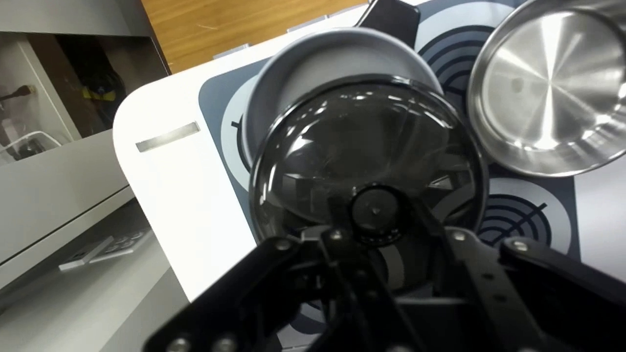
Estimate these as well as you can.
(1) Please determine whether the surface at <229, 39> is closer to the camera than the lid at <361, 132>.
Solution: no
(2) Is the round steel pan at <550, 87> less than 170 mm from the camera?
Solution: no
(3) Need depth of the pot at <313, 69> from the camera.
Solution: about 228 mm
(4) Would you say the surface at <245, 315> lies more than 40 mm from where the camera is?
Solution: yes
(5) Distance of the surface at <605, 250> from the lens?
Solution: about 287 mm
(6) Give me the depth of the surface at <227, 143>.
Solution: about 290 mm
(7) Looking at this photo, what's the depth of the surface at <211, 127>?
Solution: about 285 mm
(8) Which of the two, the surface at <526, 325> or the surface at <53, 284>, is further from the camera?
Solution: the surface at <53, 284>
